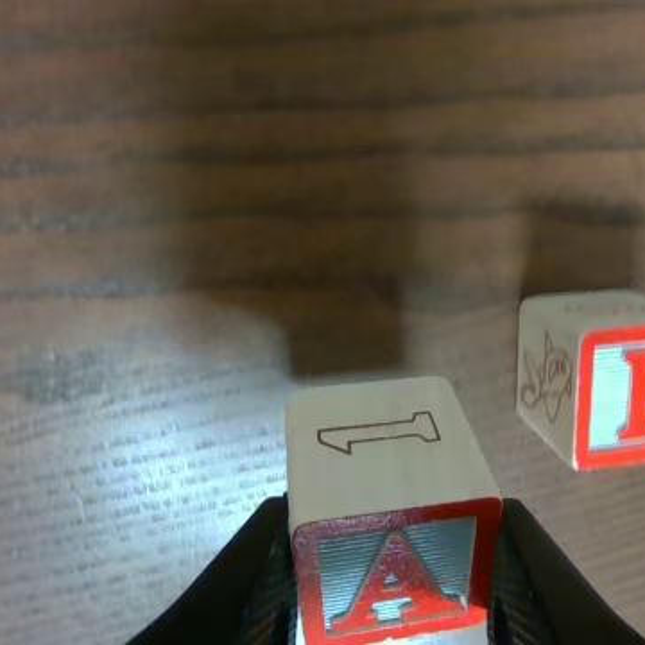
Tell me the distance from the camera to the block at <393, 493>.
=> around 0.081 m
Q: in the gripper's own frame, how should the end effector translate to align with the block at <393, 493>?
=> 0.002 m right, then 0.015 m up
